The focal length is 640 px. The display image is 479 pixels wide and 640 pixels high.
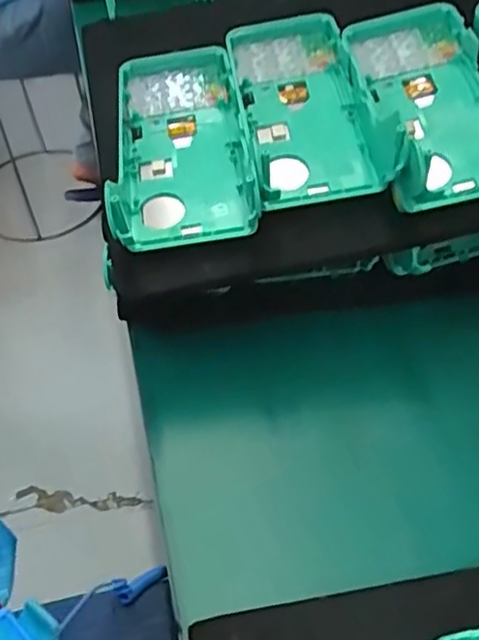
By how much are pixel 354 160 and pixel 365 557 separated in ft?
0.796

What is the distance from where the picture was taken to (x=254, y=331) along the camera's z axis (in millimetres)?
434

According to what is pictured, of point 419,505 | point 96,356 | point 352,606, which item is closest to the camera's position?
point 352,606

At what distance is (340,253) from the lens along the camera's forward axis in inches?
14.49

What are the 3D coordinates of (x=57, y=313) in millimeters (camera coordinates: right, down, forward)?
(-425, -16, 1470)

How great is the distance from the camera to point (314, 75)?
434 millimetres

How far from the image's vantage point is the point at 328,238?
368mm

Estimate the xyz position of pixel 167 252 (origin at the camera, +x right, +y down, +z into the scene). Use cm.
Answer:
(-4.1, -3.9, 36.8)

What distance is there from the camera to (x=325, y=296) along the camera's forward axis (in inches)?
17.26

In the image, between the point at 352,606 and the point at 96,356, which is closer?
the point at 352,606

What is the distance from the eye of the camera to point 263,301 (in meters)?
0.433

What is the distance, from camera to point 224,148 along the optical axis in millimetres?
401

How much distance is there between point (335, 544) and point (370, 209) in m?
0.207

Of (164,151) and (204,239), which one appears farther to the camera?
(164,151)

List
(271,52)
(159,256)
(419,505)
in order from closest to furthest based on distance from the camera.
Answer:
(159,256)
(419,505)
(271,52)

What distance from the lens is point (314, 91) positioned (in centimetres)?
42.6

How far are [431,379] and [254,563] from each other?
0.165 meters

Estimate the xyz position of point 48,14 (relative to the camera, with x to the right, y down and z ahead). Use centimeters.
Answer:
(-37.9, -60.6, 127.1)

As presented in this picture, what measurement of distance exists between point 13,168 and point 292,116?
5.084ft

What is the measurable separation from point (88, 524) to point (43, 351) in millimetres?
451

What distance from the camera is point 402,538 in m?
0.400

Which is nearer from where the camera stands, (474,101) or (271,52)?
(474,101)

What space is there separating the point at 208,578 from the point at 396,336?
19.9 centimetres
